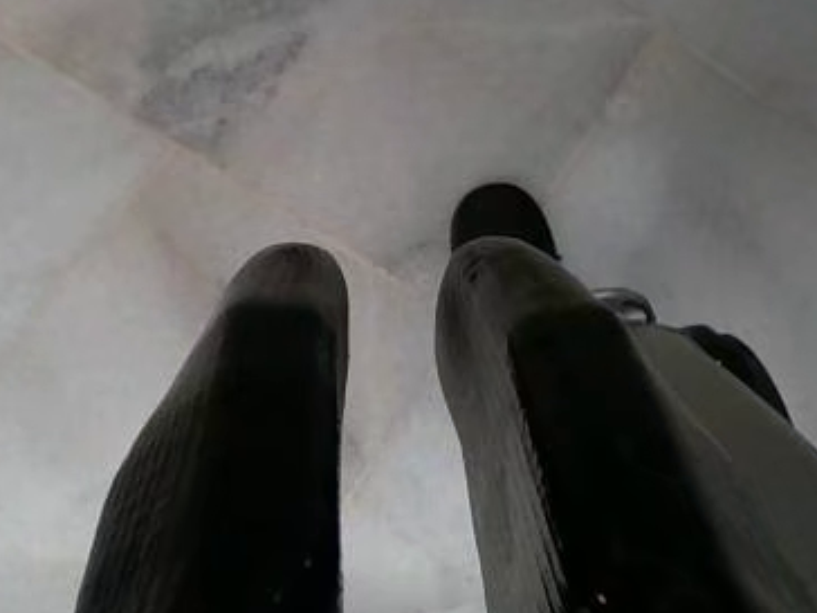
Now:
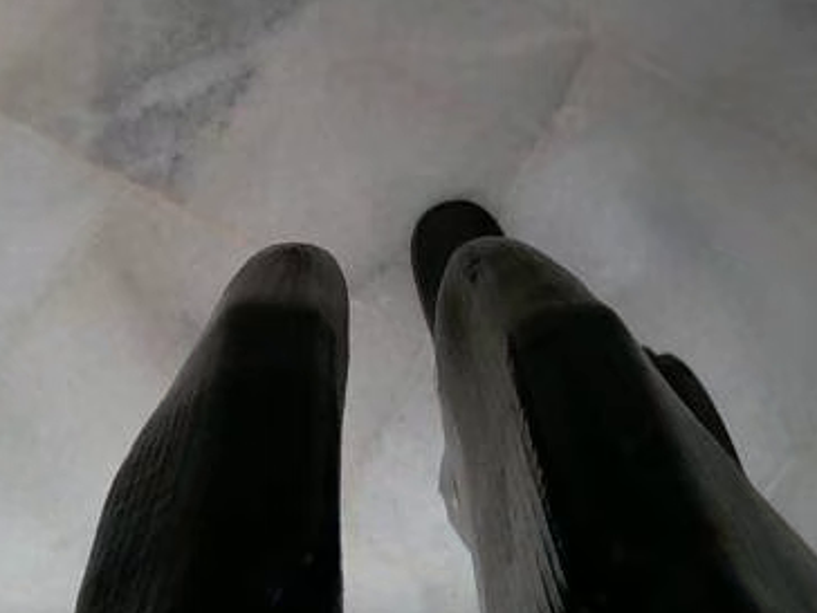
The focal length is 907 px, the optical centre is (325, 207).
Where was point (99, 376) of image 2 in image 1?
[131, 334]
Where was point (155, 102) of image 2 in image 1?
[205, 64]
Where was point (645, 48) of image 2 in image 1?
[705, 40]
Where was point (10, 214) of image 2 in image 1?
[52, 167]
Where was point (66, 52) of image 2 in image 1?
[118, 8]
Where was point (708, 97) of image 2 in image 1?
[766, 95]
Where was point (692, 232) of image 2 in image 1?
[739, 231]
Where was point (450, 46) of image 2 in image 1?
[505, 26]
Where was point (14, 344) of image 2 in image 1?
[48, 297]
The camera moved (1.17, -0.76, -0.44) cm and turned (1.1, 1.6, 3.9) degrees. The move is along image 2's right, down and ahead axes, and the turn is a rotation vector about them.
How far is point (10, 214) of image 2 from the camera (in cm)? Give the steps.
Same point in image 1: (52, 167)
Lens distortion: small
With the camera's turn undone = (52, 167) rotated by (-1.1, -1.6, -3.9) degrees = (23, 204)
Shift in x = 23 - 10 = 13 px
Pixels from centre = 23 - 325 = -302 px
Depth = (focal length × move right - pixels from centre × move ahead) / shift = (907 × 1.17 - (-302) × (-0.44)) / 13 = (1061.19 - 132.88) / 13 = 928.31 / 13 = 71.4 cm
